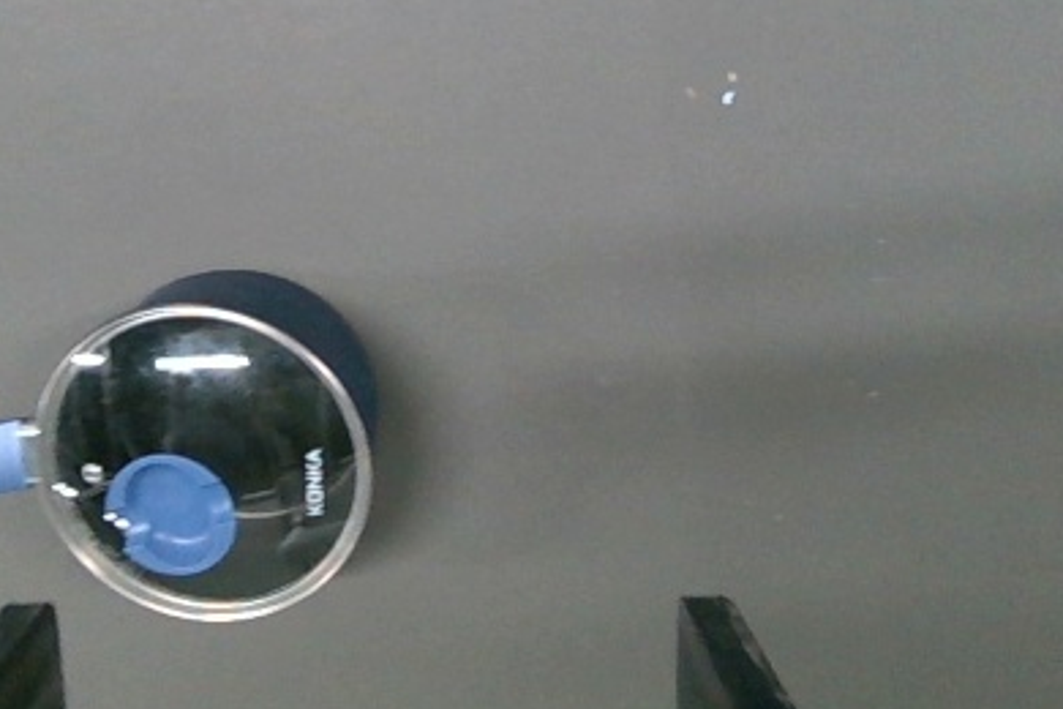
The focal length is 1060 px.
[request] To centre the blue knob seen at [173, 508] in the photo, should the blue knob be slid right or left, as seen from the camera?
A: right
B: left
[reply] A
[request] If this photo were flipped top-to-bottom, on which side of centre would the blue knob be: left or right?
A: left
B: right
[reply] A
